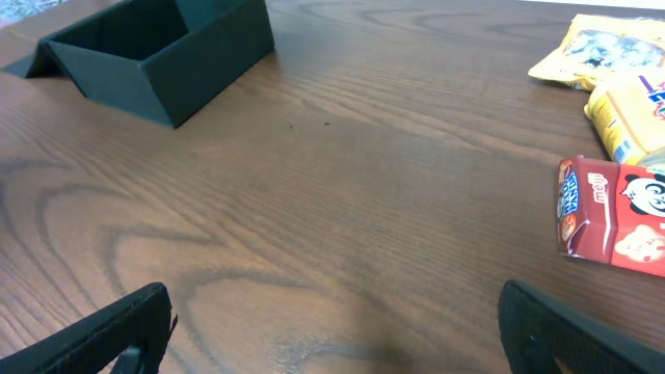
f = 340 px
Question: For someone behind the camera facing the same way, is the red carton near 610,202 on their left-hand side?
A. yes B. no
Answer: B

Question: Should a centred tool travel towards or away from the left side of the frame to grab the red carton near 610,202?
A. away from B. towards
Answer: A

